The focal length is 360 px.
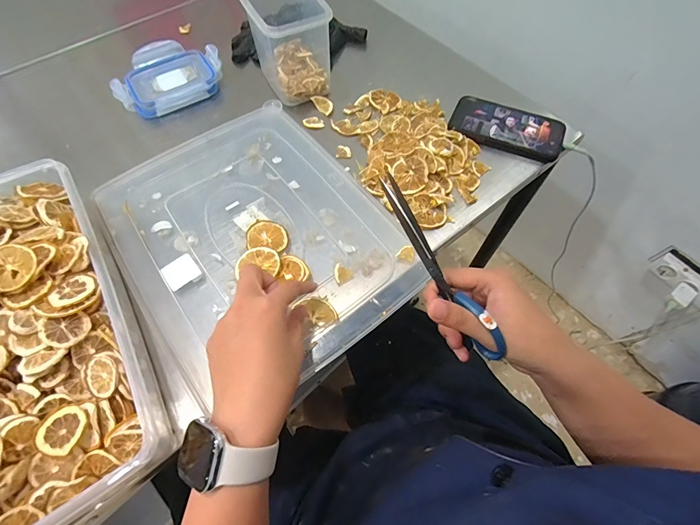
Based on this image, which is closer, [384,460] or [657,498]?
[657,498]

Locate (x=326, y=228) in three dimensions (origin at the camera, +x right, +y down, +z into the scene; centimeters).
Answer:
(-2.8, -4.1, 43.0)

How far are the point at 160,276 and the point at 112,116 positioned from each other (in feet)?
1.001

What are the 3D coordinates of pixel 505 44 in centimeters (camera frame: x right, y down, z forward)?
(47.2, -66.3, 109.3)

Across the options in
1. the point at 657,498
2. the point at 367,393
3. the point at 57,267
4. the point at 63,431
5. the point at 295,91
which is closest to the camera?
the point at 657,498

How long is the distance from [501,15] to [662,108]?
51.0cm

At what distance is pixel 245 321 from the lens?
0.931 feet

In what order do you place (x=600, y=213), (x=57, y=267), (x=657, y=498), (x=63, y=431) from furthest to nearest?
(x=600, y=213), (x=57, y=267), (x=63, y=431), (x=657, y=498)

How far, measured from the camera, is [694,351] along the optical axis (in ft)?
3.051

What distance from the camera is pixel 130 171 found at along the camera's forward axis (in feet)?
1.559

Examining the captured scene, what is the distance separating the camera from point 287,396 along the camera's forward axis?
0.882 feet

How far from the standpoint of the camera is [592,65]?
90.2 centimetres

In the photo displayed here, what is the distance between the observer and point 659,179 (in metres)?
0.821

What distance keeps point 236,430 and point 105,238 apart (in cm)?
31.0

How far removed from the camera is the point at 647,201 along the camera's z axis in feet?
2.836

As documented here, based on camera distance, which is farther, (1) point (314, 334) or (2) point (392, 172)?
(2) point (392, 172)

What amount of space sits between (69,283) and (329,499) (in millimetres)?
365

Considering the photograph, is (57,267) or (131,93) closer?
(57,267)

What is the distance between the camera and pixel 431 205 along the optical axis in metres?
0.443

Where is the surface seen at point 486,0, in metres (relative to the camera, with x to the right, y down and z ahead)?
(0.400, -0.769, 1.056)

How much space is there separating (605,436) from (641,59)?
0.881m

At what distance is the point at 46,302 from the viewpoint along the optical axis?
0.326m

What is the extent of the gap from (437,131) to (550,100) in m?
0.799
